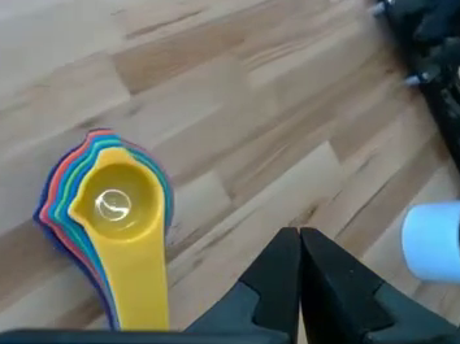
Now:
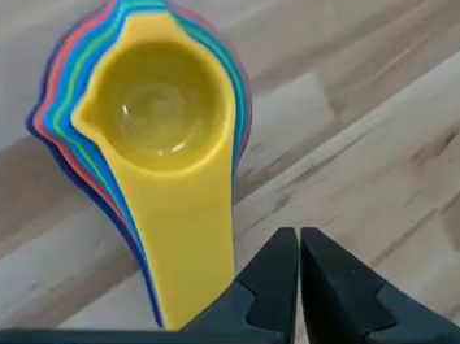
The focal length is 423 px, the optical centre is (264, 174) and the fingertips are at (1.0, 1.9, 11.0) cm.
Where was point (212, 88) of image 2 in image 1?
[149, 188]
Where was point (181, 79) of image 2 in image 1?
[129, 184]
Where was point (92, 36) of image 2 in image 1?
[78, 163]
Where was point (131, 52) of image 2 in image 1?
[101, 171]
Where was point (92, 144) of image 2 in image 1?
[80, 226]
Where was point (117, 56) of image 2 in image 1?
[94, 173]
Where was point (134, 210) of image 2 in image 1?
[106, 266]
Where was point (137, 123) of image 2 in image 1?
[103, 213]
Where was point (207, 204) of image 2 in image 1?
[151, 261]
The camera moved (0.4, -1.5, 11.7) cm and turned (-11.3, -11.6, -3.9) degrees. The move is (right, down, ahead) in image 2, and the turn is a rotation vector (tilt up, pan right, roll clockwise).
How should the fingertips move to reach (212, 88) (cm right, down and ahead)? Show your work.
Match in image 1: (149, 188)
Lens distortion: small
Without the rotation = (149, 188) rotated by (11.3, 11.6, 3.9) degrees = (239, 100)
Disparity in x = 239 - 212 = 27 px
Pixels from centre = 239 - 264 = -25 px
Depth = (focal length * move right - pixels from centre * move ahead) / disparity = (423 * 0.4 - (-25) * 11.7) / 27 = (169.2 - (-292.5)) / 27 = 461.7 / 27 = 17.1 cm
Right of the camera = (x - centre x) * depth / focal length = (212 - 264) * 17.1 / 423 = -2.1 cm
Down from the camera = (y - centre y) * depth / focal length = (88 - 174) * 17.1 / 423 = -3.5 cm
Offset = (right, down, depth) - fingertips = (-2.1, -3.5, 17.1) - (1.0, 1.9, 11.0) = (-3.1, -5.4, 6.1) cm
Is that point where the fingertips would close? no
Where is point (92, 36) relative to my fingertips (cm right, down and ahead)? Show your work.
Match in image 1: (78, 163)
Lens distortion: small
Without the rotation = (78, 163) rotated by (11.3, 11.6, 3.9) degrees = (174, 72)
Disparity in x = 174 - 92 = 82 px
Pixels from centre = 174 - 264 = -90 px
Depth = (focal length * move right - pixels from centre * move ahead) / disparity = (423 * 0.4 - (-90) * 11.7) / 82 = (169.2 - (-1053)) / 82 = 1222.2 / 82 = 14.9 cm
Right of the camera = (x - centre x) * depth / focal length = (92 - 264) * 14.9 / 423 = -6.1 cm
Down from the camera = (y - centre y) * depth / focal length = (36 - 174) * 14.9 / 423 = -4.9 cm
Offset = (right, down, depth) - fingertips = (-6.1, -4.9, 14.9) - (1.0, 1.9, 11.0) = (-7.1, -6.8, 3.9) cm
Is that point where the fingertips would close? no
